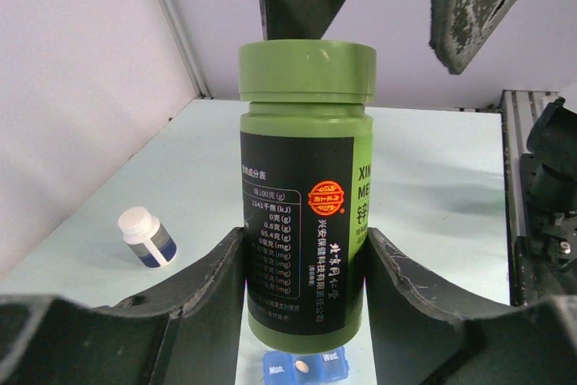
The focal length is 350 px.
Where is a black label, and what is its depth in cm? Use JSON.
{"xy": [296, 168], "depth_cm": 11.1}
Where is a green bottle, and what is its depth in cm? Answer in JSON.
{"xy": [308, 78], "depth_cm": 10.4}
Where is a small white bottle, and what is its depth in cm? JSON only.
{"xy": [147, 238], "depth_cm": 45.6}
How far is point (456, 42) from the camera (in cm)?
8.9
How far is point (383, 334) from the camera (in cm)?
11.0
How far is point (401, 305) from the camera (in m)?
0.09
